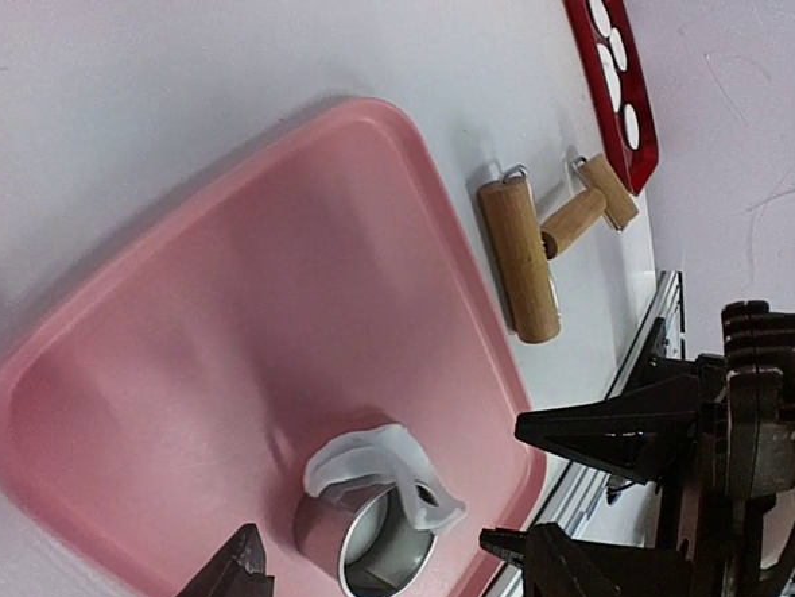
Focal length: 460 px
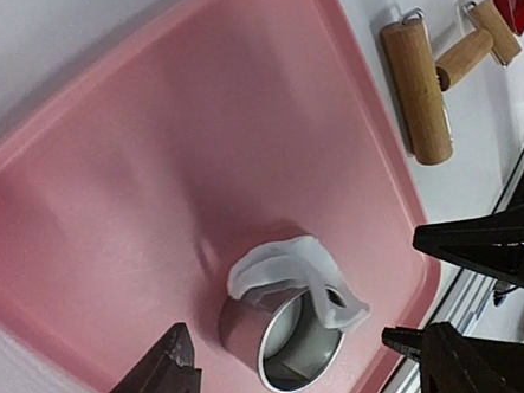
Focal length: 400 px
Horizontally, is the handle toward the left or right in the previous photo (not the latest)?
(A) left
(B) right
B
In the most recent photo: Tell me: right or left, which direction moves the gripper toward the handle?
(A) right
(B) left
A
